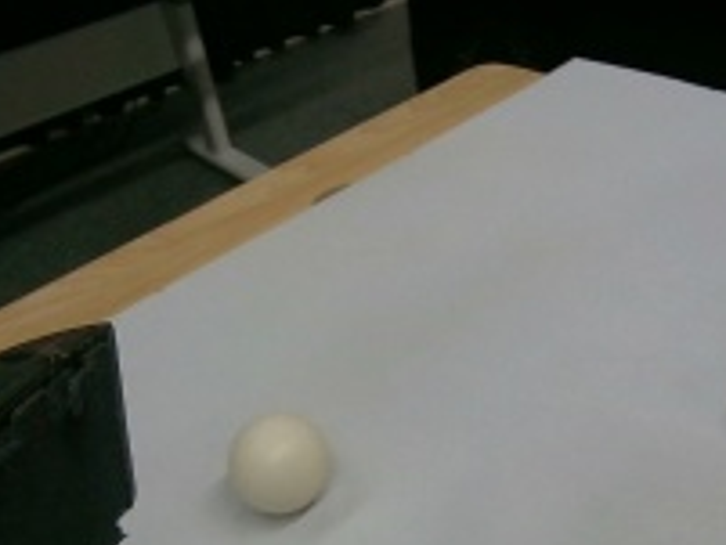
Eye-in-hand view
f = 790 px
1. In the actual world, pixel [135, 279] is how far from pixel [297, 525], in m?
0.252 m or so.
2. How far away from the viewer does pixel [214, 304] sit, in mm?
Pixel [214, 304] sits about 440 mm away.
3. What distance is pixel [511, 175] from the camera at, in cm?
Estimated at 51.2 cm.
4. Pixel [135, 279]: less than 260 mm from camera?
no
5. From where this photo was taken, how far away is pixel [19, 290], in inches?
Looks like 65.5 in.
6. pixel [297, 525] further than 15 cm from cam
yes
